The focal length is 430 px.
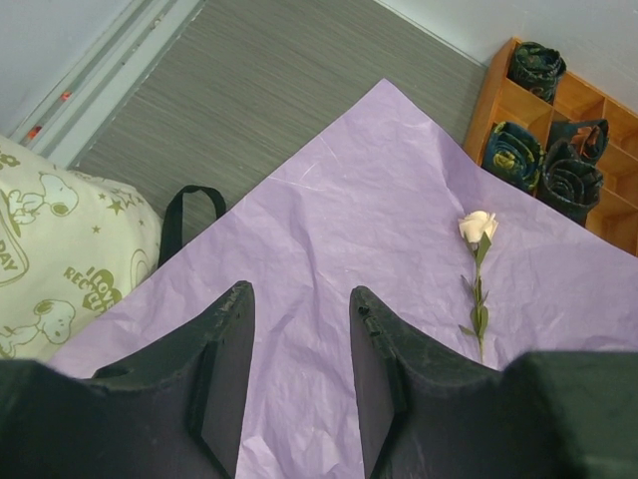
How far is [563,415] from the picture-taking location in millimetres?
32

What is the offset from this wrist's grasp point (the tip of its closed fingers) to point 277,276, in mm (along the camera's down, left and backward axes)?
(18, 34, -278)

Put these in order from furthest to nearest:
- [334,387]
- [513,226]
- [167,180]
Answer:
[513,226], [167,180], [334,387]

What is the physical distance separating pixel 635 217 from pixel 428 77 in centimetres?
34.9

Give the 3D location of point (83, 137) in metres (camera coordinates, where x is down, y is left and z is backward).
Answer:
(-0.109, 0.251, -0.450)

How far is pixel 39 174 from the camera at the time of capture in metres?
0.308

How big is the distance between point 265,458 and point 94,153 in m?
0.339

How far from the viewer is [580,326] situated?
476mm

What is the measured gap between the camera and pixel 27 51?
422 millimetres

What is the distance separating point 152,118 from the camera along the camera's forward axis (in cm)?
46.9

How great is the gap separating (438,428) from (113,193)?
36.4 cm

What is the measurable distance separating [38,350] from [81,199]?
0.382 feet

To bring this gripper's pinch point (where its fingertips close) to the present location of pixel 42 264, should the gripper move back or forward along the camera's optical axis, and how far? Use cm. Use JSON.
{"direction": "forward", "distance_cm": 14.9}

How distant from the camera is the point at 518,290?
1.695 feet

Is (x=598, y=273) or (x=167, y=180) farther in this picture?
(x=598, y=273)

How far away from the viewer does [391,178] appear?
0.543 m

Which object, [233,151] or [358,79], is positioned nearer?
[233,151]

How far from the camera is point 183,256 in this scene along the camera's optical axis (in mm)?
380

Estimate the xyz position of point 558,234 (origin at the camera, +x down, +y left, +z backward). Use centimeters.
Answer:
(-0.7, -28.4, -51.5)

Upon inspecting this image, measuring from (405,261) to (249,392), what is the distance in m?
0.247

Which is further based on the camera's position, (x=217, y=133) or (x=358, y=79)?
(x=358, y=79)

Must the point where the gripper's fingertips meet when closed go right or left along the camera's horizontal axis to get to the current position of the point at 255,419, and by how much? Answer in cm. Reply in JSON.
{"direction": "left", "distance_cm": 4.4}

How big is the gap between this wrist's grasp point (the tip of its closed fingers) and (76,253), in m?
0.242

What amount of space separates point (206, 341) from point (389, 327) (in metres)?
0.041

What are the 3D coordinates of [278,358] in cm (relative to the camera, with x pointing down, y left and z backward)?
(10.5, 3.6, -38.0)

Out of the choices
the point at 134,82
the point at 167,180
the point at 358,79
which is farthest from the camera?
the point at 358,79

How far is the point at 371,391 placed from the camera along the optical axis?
0.304ft
